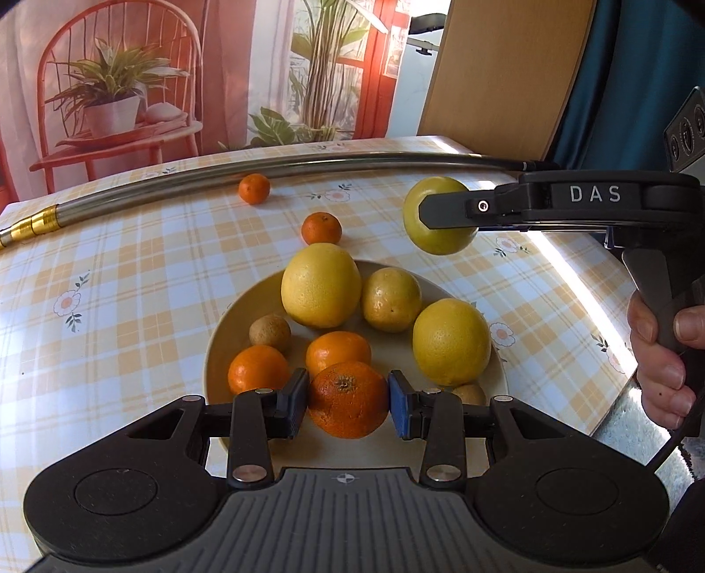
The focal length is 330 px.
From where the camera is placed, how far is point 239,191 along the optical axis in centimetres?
33.9

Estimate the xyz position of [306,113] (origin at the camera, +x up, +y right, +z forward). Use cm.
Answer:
(45.9, -9.9, 72.7)

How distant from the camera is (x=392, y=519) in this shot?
48mm

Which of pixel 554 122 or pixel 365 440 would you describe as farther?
pixel 554 122

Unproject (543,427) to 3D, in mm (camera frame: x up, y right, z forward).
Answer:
(-36, 54, 74)

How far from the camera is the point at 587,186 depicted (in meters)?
0.09

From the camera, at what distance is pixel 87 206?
11.31 inches

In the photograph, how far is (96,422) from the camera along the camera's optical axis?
0.16 metres

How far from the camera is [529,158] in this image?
25.44 inches

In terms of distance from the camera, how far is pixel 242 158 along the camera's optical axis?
44.1 centimetres

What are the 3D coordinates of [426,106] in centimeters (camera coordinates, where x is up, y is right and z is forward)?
(45.4, 19.0, 67.5)

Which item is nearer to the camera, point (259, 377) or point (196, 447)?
point (196, 447)

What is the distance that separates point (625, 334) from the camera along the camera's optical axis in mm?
295

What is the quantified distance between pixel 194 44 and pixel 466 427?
794mm

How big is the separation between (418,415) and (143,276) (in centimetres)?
26.3

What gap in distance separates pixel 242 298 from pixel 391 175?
12.65 inches

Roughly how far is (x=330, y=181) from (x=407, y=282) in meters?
0.24

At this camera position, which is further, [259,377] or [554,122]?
[554,122]

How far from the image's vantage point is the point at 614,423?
219mm

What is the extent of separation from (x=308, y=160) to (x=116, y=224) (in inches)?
9.84

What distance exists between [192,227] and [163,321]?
12.4cm

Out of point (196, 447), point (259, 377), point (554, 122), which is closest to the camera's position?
point (196, 447)

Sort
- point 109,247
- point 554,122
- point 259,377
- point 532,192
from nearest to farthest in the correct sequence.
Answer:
point 532,192 < point 259,377 < point 109,247 < point 554,122
